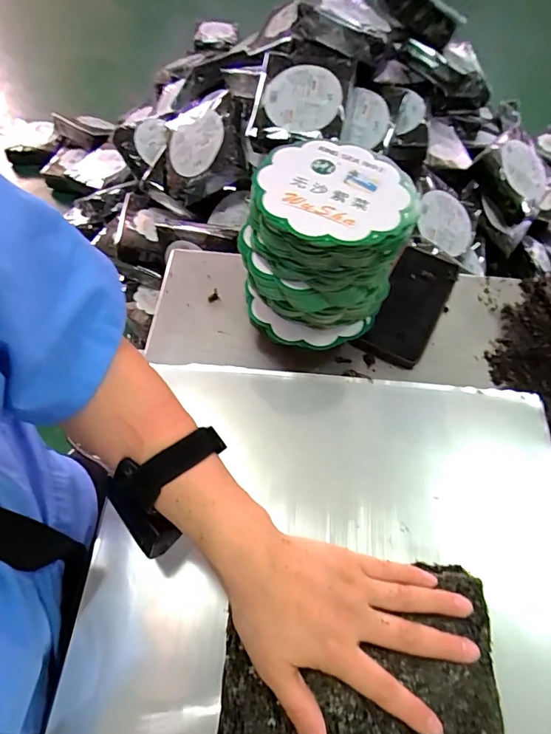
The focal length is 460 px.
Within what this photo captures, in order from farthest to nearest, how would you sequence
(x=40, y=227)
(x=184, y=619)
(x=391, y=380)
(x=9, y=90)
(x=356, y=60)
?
(x=9, y=90) → (x=356, y=60) → (x=184, y=619) → (x=391, y=380) → (x=40, y=227)

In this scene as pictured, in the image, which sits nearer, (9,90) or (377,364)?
(377,364)

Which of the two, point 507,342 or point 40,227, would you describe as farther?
point 507,342

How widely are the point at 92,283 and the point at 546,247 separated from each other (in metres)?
1.225

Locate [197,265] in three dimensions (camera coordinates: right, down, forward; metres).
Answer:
(-0.096, -0.125, 0.564)

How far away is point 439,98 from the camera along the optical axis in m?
1.095

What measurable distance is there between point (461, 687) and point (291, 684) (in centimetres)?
11.8

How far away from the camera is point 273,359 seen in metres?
0.496

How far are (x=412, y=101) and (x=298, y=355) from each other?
72.7cm

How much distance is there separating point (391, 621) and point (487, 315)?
37.2 cm

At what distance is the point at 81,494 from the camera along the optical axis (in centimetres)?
41.3

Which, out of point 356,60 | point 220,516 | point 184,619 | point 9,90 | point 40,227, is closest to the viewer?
point 40,227

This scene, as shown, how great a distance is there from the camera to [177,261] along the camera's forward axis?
0.564 m

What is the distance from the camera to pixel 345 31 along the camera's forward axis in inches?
34.30

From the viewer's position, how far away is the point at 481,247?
1.045m

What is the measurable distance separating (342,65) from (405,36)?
0.148 meters

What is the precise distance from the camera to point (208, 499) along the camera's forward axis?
30.8 centimetres

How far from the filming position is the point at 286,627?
0.288 meters

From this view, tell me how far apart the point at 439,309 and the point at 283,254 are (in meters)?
0.238

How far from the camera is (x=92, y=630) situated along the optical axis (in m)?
0.405

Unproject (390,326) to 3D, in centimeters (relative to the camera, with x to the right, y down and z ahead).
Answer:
(12.7, -4.4, 50.6)

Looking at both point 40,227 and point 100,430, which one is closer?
point 40,227

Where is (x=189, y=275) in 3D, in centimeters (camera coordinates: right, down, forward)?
(-10.4, -11.2, 55.6)
